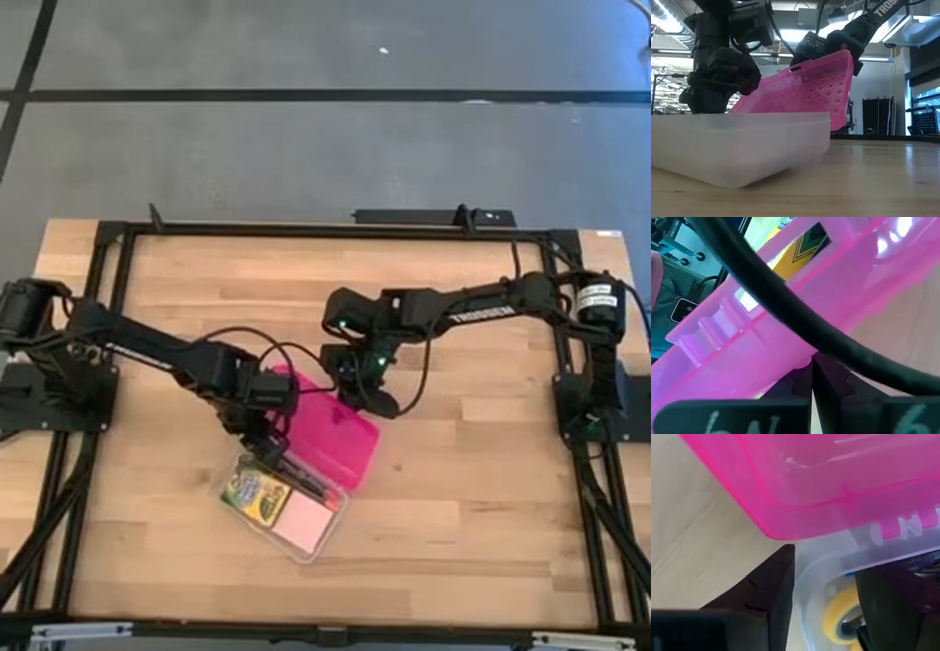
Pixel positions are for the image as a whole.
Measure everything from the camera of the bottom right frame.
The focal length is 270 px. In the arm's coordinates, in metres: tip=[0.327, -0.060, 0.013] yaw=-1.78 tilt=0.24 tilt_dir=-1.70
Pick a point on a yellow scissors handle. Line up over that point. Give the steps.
Yellow scissors handle: at (831, 612)
Where the gripper would land: (826, 560)
Error right in the picture: about 0.001 m
Error up in the picture: about -0.023 m
Picture right, in the arm's axes = (cos(yaw), sin(yaw)) = (cos(-1.78), sin(-1.78)) = (-0.208, -0.978)
Picture up, in the arm's axes = (-sin(yaw), cos(yaw)) = (0.978, -0.208)
Move = error right * picture right + error up * picture up = 0.001 * (-0.208, -0.978) + (-0.023) * (0.978, -0.208) = (-0.023, 0.004) m
Target = tip + move = (0.327, -0.060) + (-0.023, 0.004) = (0.304, -0.056) m
Length of the move = sqrt((-0.023)^2 + 0.004^2) = 0.023 m
Already lined up (within 0.02 m)? 0.023 >= 0.02, so no
